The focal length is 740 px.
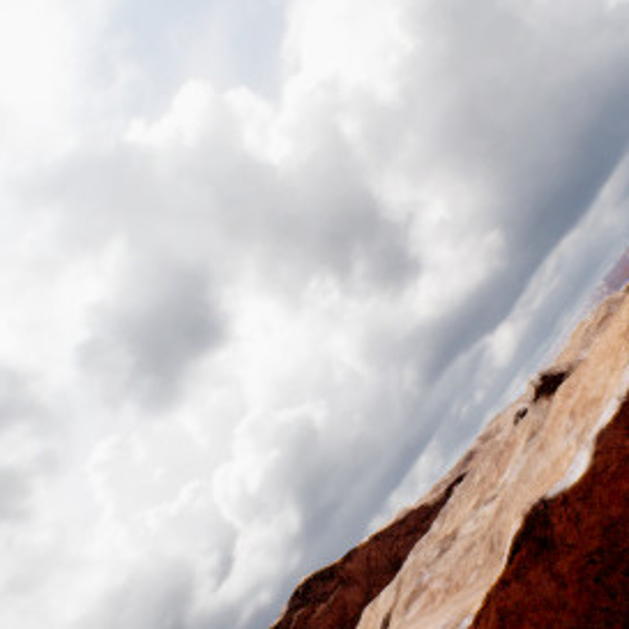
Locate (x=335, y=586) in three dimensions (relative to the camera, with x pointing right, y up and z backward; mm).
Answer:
(2149, -24971, -65344)

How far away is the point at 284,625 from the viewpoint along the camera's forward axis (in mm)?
65245

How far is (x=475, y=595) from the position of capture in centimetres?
2308

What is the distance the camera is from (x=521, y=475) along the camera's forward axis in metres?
29.4

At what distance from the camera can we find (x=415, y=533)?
67.9 metres

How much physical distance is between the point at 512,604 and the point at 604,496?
14.0 ft

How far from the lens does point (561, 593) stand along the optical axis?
20743 mm

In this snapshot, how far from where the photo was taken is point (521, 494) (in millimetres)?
27876

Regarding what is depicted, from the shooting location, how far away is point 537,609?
2044cm

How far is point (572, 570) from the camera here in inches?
824

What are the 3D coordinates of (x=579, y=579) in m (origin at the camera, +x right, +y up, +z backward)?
(8.05, -8.04, -20.99)

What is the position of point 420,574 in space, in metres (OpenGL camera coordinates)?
(4.64, -11.24, -30.44)

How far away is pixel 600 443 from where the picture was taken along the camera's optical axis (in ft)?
69.7

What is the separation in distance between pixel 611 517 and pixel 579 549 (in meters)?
1.38
